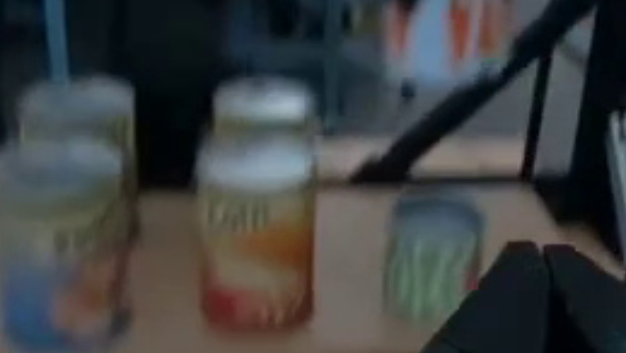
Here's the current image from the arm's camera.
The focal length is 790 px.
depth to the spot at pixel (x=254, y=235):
44.9 cm
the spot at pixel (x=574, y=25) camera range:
62.2 cm
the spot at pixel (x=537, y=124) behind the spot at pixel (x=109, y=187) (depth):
19.7 cm
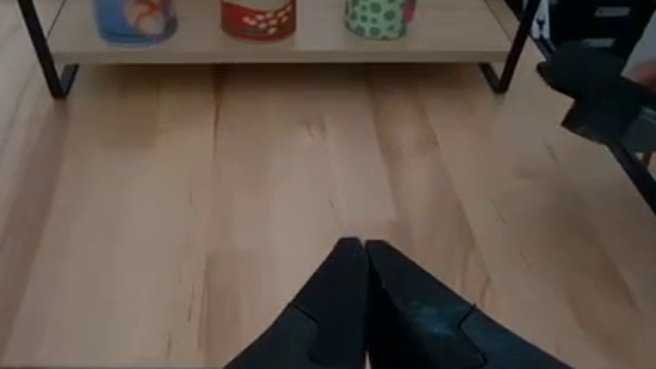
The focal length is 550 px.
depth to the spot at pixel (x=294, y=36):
48.6 cm
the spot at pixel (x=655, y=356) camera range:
34.3 cm
